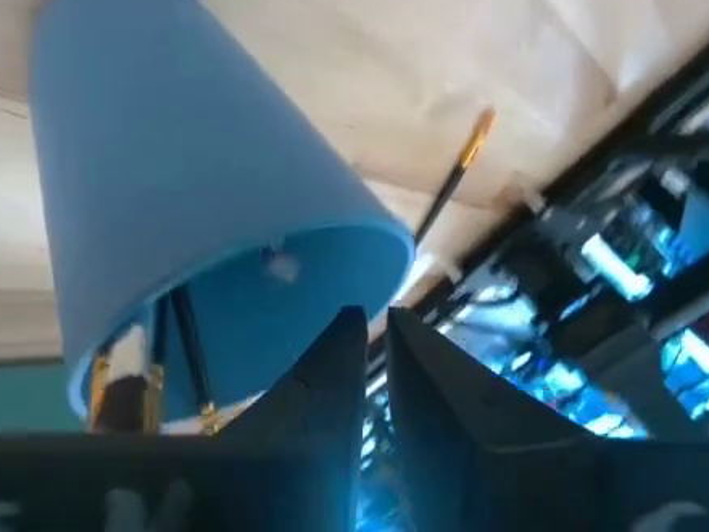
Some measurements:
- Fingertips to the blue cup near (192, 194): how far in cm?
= 4.8
